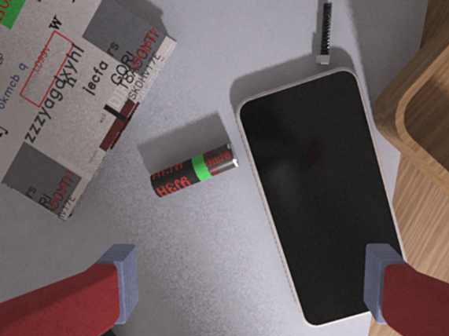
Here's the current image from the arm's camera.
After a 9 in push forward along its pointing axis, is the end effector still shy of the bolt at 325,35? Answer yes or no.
no

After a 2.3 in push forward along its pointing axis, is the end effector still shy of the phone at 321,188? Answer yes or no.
yes

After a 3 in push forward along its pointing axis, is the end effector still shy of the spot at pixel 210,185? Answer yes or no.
yes

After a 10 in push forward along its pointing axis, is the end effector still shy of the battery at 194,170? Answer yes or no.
no

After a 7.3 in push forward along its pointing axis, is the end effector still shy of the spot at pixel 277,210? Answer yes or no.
no

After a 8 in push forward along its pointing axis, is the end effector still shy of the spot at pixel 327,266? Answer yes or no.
no

